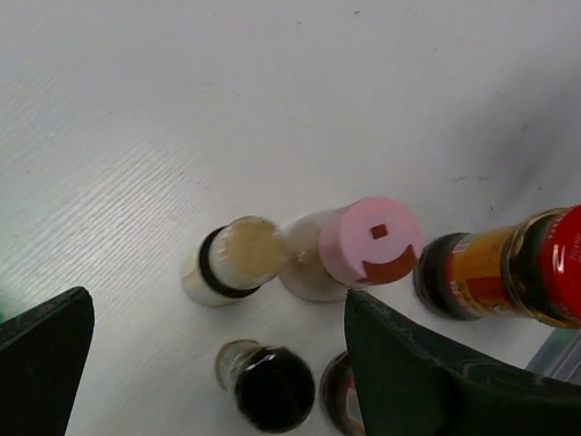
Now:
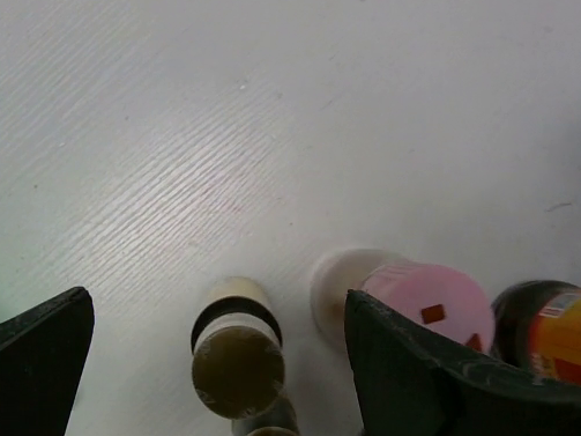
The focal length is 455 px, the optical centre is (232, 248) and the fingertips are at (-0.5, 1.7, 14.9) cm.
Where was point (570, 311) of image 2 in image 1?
[473, 243]
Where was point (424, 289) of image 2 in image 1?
[370, 215]
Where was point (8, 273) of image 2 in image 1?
[3, 250]
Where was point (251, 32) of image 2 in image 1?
[213, 45]
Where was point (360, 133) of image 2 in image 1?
[305, 125]
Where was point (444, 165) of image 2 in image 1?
[370, 150]
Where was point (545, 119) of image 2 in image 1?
[441, 115]
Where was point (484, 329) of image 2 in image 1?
[416, 242]
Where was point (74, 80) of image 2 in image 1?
[61, 81]
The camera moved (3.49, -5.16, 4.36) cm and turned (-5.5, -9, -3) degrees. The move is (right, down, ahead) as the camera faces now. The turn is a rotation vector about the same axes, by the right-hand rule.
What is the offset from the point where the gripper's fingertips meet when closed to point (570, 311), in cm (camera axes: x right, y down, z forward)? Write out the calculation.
Same point in image 1: (473, 243)
Lens distortion: small
Without the rotation = (473, 243) rotated by (5.5, 9, 3) degrees = (576, 212)
Disparity in y = 212 − 311 = -99 px
Pixels from centre = 212 − 248 = -36 px
Depth = (focal length × move down − pixels from centre × move ahead) ÷ disparity = (455 × (-5.16) − (-36) × 4.36) ÷ (-99) = (-2347.8 − (-156.96)) ÷ (-99) = -2190.84 ÷ (-99) = 22.1 cm
Right of the camera ≈ 16.6 cm
Down from the camera ≈ 3.1 cm
From the fingertips = (right, down, depth) − fingertips = (16.6, 3.1, 22.1) − (-0.5, 1.7, 14.9) = (17.1, 1.4, 7.2) cm
Between the fingers? no
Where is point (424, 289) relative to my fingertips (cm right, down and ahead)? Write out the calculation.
Same point in image 1: (370, 215)
Lens distortion: small
Without the rotation = (370, 215) rotated by (5.5, 9, 3) degrees = (458, 177)
Disparity in y = 177 − 289 = -112 px
Pixels from centre = 177 − 248 = -71 px
Depth = (focal length × move down − pixels from centre × move ahead) ÷ disparity = (455 × (-5.16) − (-71) × 4.36) ÷ (-112) = (-2347.8 − (-309.56)) ÷ (-112) = -2038.24 ÷ (-112) = 18.2 cm
Right of the camera = (x − centre x) × depth ÷ focal length = (424 − 232) × 18.2 ÷ 455 = 7.7 cm
Down from the camera = (y − centre y) × depth ÷ focal length = (289 − 248) × 18.2 ÷ 455 = 1.6 cm
From the fingertips = (right, down, depth) − fingertips = (7.7, 1.6, 18.2) − (-0.5, 1.7, 14.9) = (8.2, -0.1, 3.3) cm
Between the fingers? no
